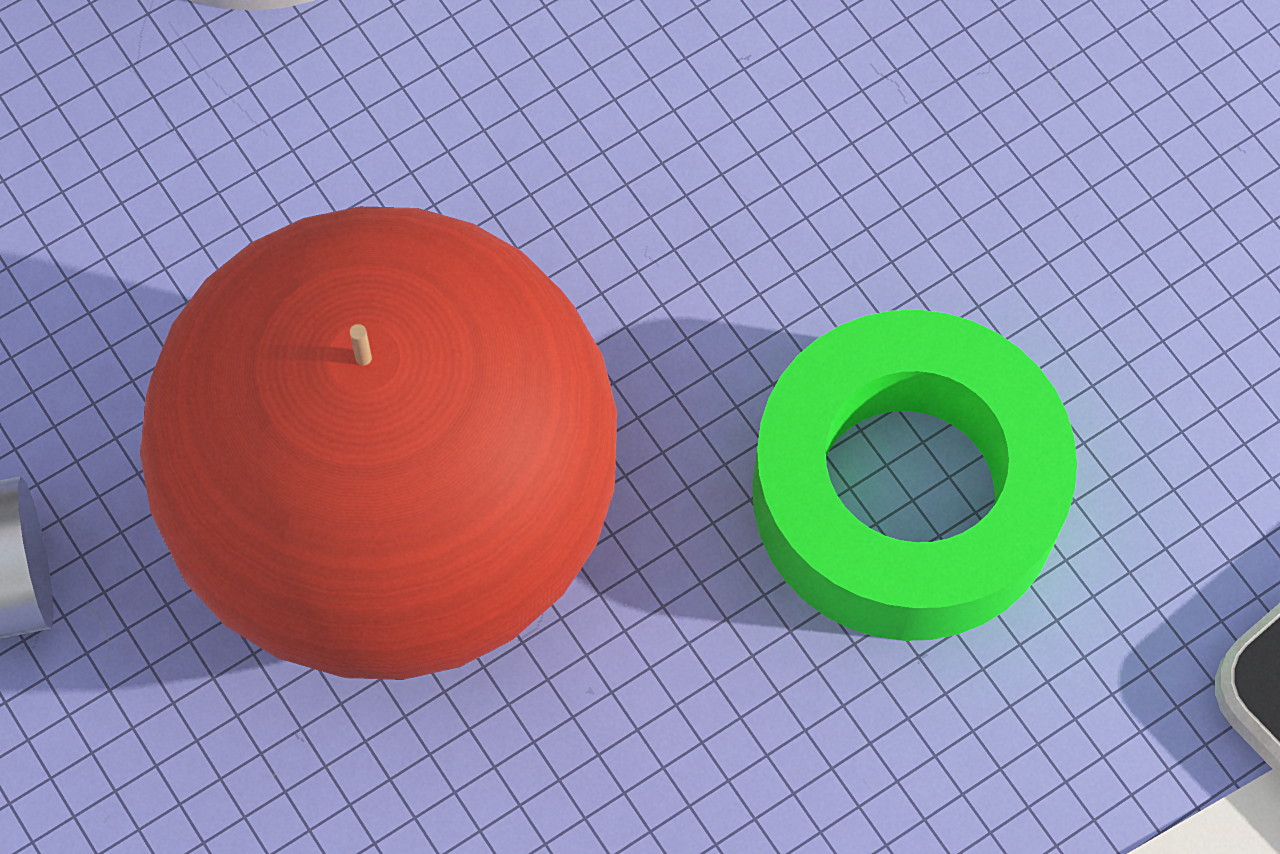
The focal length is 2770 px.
The surface at 590,361 appears at a camera distance of 45.2 cm.
From the look of it, the surface at 345,308 is 43.3 cm from the camera.
From the look of it, the surface at 579,337 is 45.2 cm from the camera.
The Euclidean distance from the surface at 345,308 to the surface at 1071,337 measures 14.8 cm.
The camera is separated from the surface at 181,559 by 44.7 cm.
The surface at 1071,337 is at a depth of 51.2 cm.
